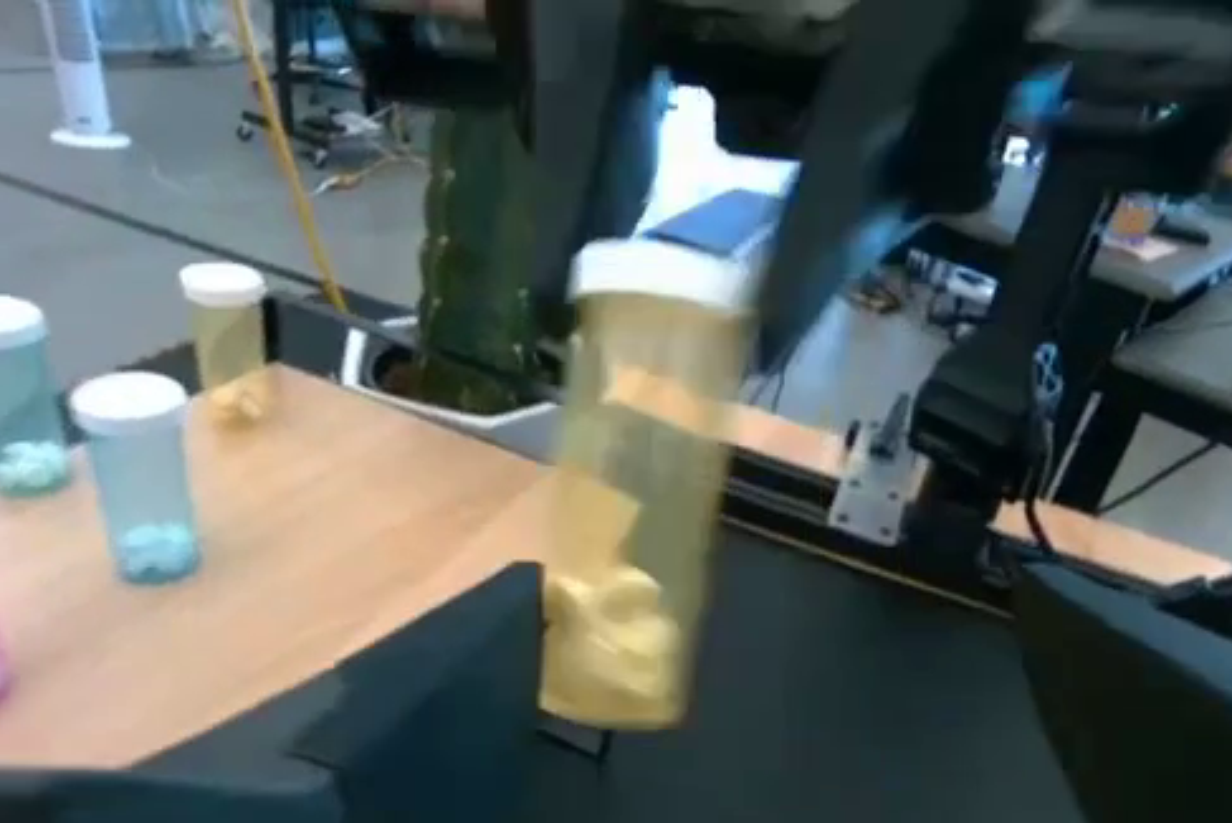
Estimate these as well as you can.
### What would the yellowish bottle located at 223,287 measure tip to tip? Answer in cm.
6 cm

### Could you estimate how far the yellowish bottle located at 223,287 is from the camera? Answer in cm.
30 cm

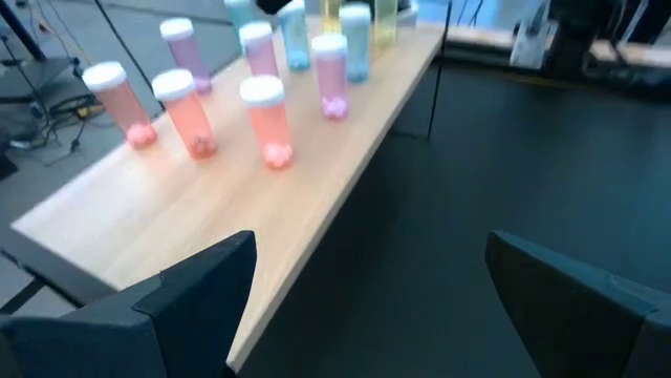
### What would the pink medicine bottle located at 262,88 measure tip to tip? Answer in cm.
6 cm

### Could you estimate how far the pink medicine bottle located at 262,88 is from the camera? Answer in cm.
21 cm

